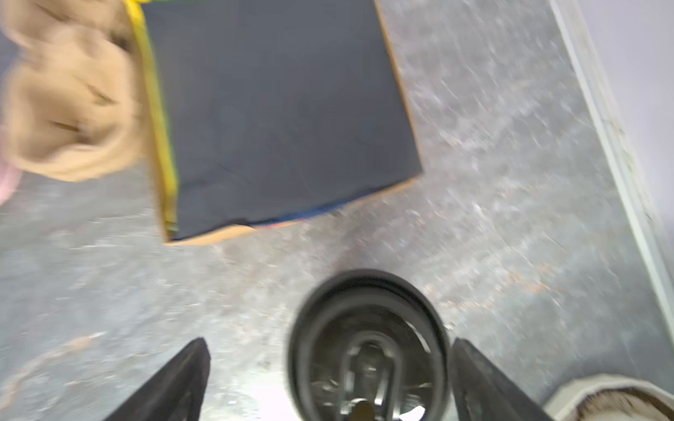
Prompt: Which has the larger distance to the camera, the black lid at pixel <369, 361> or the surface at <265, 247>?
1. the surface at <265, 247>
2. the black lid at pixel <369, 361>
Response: 1. the surface at <265, 247>

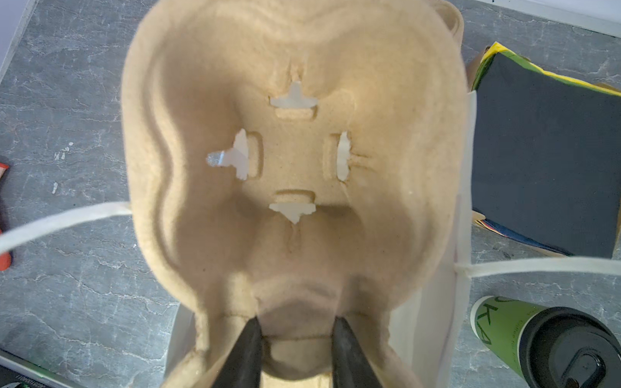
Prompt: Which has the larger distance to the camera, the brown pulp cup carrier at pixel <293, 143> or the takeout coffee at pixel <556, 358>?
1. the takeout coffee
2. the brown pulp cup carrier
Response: 1. the takeout coffee

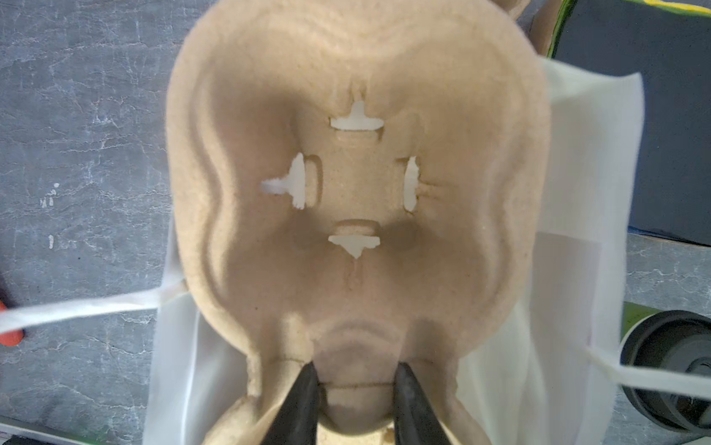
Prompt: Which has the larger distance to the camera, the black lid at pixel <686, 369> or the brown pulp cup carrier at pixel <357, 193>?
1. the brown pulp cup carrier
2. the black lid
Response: 2. the black lid

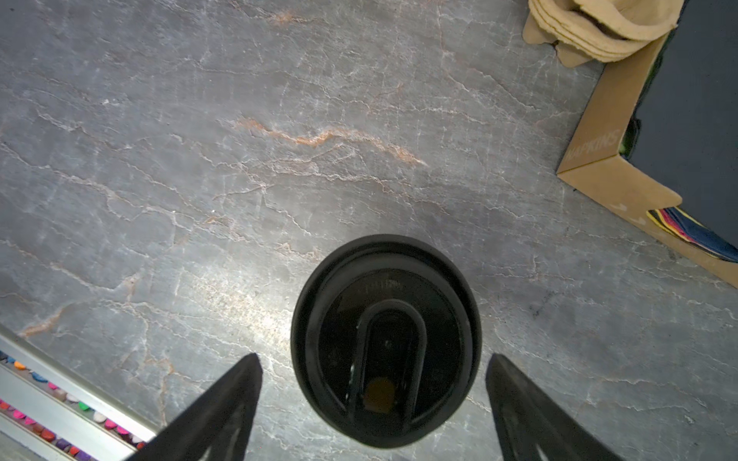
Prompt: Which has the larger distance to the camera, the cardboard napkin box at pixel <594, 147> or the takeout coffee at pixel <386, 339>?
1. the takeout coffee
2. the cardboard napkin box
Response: 2. the cardboard napkin box

